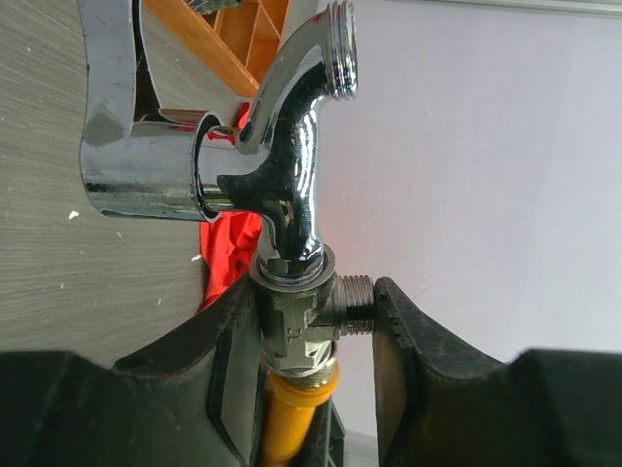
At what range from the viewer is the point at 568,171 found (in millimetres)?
754

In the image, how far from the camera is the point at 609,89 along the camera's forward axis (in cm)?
74.1

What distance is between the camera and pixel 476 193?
789 mm

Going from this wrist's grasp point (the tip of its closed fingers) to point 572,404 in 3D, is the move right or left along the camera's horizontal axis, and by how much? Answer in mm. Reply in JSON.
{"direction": "right", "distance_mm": 20}

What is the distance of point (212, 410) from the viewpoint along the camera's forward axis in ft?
0.24

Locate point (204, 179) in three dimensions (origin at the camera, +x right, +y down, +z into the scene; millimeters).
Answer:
(-26, -13, 104)

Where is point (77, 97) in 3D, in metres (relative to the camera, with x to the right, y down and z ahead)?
(-0.189, -0.110, 0.342)

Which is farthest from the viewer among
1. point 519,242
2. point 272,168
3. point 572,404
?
point 519,242

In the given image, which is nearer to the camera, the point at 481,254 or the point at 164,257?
the point at 164,257

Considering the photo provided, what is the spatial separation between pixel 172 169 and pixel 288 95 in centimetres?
3.3

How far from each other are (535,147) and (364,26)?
0.41m

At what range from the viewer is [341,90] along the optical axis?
101 mm

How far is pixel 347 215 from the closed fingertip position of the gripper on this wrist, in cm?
70.3

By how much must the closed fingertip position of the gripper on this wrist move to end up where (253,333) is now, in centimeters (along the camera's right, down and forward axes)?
(-1.7, 0.9, -3.2)

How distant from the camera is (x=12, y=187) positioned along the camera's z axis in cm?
30.4

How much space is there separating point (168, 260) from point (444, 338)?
0.48m

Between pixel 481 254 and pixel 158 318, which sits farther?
pixel 481 254

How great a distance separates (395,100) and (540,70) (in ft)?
0.89

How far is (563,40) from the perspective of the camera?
760 mm

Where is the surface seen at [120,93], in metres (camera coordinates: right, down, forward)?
(-0.047, -0.035, 0.105)

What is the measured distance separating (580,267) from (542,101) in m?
0.31

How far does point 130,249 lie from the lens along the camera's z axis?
445 millimetres

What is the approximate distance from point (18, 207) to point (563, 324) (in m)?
0.83

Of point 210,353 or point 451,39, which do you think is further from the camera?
point 451,39

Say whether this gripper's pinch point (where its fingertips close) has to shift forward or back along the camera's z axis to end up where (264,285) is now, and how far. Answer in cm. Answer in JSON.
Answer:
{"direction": "back", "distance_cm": 2.8}

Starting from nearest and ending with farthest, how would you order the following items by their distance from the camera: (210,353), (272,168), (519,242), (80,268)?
(210,353)
(272,168)
(80,268)
(519,242)

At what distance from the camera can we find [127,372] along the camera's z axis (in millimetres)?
71
